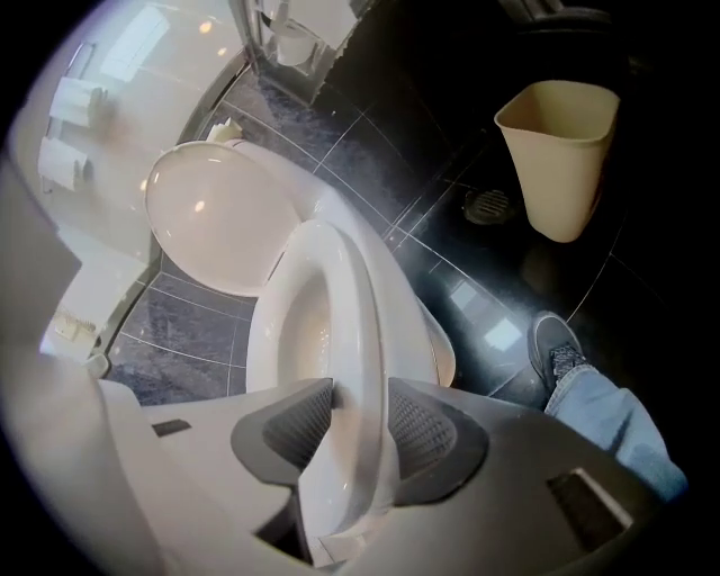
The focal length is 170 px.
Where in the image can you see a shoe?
(560, 343)

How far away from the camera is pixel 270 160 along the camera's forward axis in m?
0.32

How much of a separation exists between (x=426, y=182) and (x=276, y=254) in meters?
0.70

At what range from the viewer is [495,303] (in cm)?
38.1

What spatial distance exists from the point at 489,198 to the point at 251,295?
2.671 feet

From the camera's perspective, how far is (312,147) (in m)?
0.46

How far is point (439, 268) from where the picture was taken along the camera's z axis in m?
0.54

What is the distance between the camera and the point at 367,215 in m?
0.68

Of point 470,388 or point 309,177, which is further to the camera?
point 309,177

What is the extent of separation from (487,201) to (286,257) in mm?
646

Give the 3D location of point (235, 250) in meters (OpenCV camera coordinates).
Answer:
(-0.312, -0.108, 0.364)

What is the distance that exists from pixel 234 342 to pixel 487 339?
85.2cm

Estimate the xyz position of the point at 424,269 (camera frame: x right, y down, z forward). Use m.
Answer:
(0.228, -0.085, 0.577)

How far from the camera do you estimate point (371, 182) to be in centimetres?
59.6

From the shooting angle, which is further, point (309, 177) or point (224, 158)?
point (309, 177)

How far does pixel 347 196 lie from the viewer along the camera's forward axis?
0.60 meters

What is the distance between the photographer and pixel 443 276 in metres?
0.52

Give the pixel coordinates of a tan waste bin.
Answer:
[560,156]

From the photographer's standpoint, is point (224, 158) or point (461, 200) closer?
point (224, 158)
